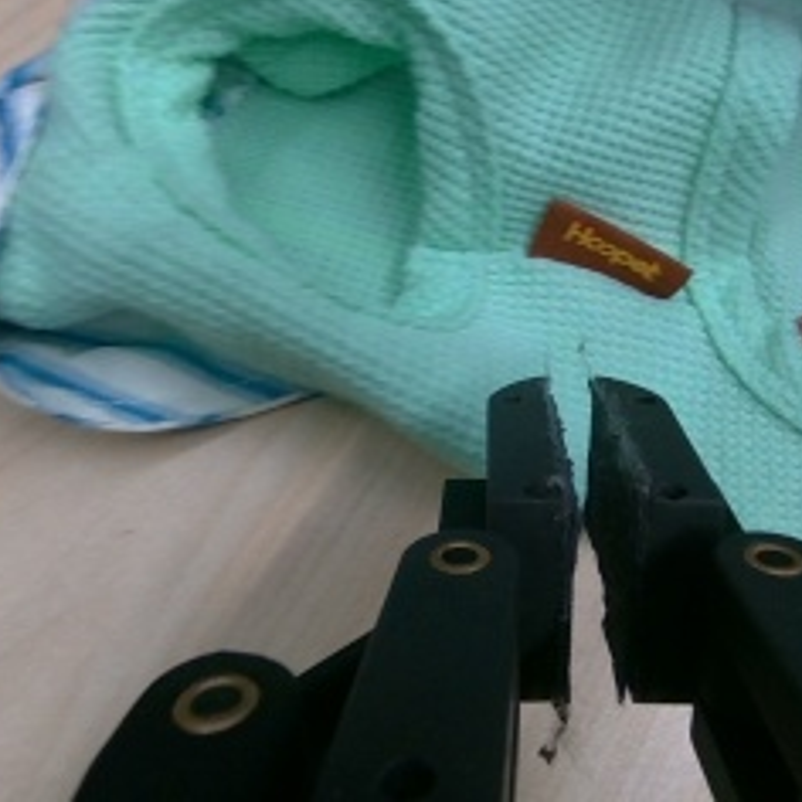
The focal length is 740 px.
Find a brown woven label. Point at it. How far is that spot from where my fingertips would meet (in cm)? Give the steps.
Where the fingertips would meet: pixel (569, 443), depth ≈ 11.4 cm
Brown woven label: pixel (609, 253), depth ≈ 13.2 cm
Ahead = object depth − fingertip depth = 13.2 − 11.4 = 1.8 cm
Right of the fingertips ≈ 0.9 cm
Down from the fingertips ≈ -3.3 cm
Straight-line distance = √(ahead² + right² + down²) = √(1.8² + 0.9² + (-3.3)²) = 3.9 cm
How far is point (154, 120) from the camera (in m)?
0.105
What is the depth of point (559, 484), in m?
0.079
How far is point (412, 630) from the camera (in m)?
0.061
